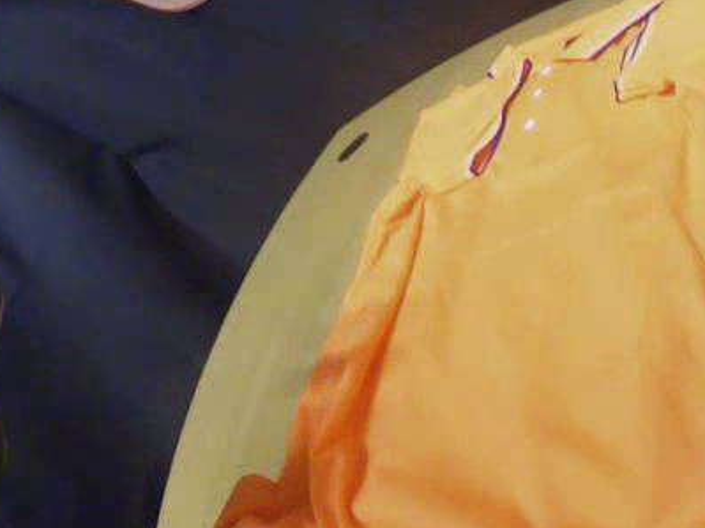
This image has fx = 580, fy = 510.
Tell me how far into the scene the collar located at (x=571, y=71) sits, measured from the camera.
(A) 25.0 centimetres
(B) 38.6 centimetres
(B) 38.6 centimetres
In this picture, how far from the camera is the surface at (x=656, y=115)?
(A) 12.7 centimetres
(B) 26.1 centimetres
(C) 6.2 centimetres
(B) 26.1 centimetres
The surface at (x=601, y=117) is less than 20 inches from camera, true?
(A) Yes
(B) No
(A) Yes
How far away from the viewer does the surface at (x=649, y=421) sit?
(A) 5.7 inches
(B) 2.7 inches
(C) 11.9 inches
(A) 5.7 inches
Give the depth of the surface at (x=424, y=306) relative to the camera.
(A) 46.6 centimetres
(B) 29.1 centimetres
(B) 29.1 centimetres
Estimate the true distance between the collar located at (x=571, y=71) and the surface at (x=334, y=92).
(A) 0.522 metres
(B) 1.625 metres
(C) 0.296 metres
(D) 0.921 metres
(A) 0.522 metres
